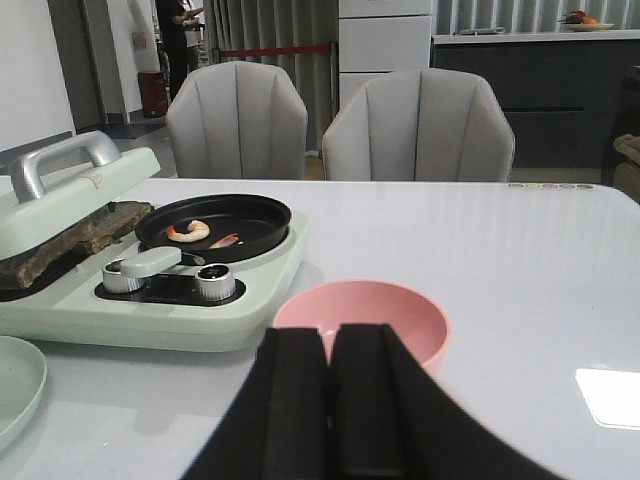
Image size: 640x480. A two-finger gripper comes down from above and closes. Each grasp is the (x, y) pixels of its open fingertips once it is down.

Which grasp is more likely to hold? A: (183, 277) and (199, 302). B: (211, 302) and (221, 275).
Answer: B

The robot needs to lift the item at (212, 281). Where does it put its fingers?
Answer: [[183, 292], [247, 284]]

